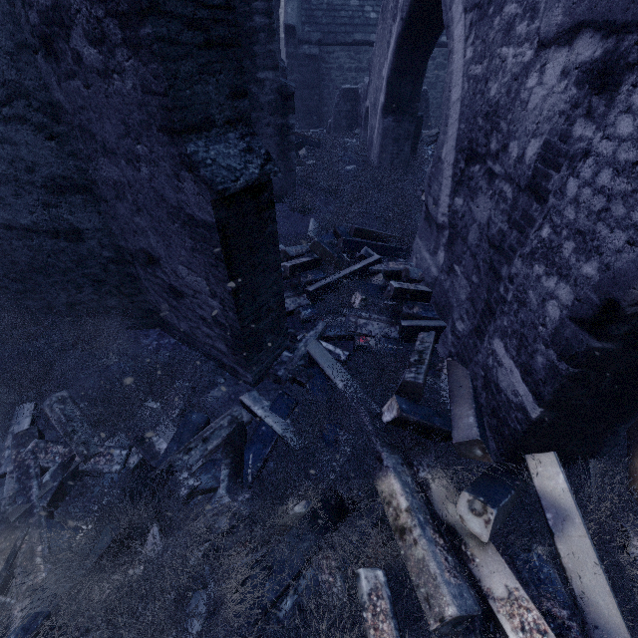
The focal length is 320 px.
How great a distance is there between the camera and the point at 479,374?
2.94 metres

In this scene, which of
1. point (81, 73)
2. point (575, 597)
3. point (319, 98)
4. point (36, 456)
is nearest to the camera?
point (575, 597)

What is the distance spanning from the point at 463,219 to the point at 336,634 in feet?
11.6

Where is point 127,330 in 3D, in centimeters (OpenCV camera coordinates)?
(-248, 15, 412)

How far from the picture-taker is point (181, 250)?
272 cm

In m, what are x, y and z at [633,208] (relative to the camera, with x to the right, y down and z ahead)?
(1.48, -0.52, 1.50)

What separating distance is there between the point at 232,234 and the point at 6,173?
2.33m

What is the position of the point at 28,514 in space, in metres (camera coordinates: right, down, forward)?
(-2.19, 1.48, 2.41)

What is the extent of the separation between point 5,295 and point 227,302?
3055 millimetres

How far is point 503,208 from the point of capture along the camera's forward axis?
2.62m

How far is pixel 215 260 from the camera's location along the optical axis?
8.23 feet

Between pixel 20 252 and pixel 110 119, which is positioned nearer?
pixel 110 119

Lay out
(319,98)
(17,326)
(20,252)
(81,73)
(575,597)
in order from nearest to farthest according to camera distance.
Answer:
(575,597) → (81,73) → (20,252) → (17,326) → (319,98)

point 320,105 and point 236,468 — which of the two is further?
point 320,105

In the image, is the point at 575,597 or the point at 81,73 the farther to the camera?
the point at 81,73

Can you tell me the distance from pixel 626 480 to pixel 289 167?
7129 millimetres

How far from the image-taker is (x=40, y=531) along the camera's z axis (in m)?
2.32

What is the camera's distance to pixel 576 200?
184 centimetres

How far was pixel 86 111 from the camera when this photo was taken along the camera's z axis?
239 centimetres

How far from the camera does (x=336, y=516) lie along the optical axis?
2.38 metres

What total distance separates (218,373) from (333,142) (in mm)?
9890

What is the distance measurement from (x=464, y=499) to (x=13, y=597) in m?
2.84

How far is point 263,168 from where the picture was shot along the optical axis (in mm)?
2320
